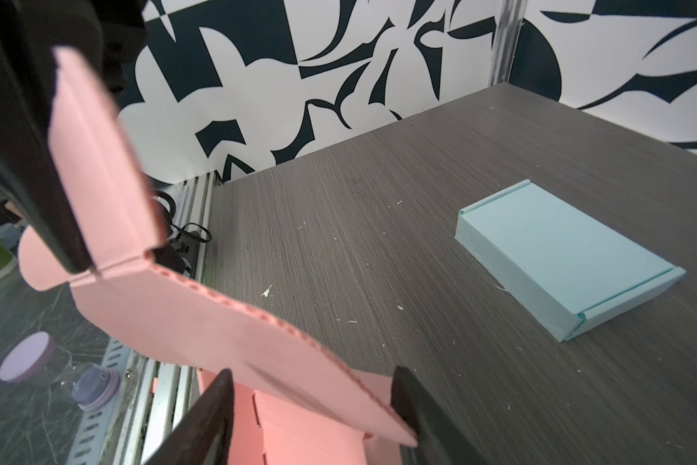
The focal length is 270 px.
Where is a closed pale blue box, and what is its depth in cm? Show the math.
Position in the image: (563, 255)
Edge pixels: (531, 314), (587, 214)
Span in the image = sqrt((587 - 531)^2 + (314 - 214)^2) = 115 px
Real span ≈ 12.0 cm
Distance = focal length * real span / span in the image = 270 * 12.0 / 115 = 28.2 cm
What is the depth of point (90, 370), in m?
0.313
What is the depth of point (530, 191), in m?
0.329
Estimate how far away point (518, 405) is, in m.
0.229
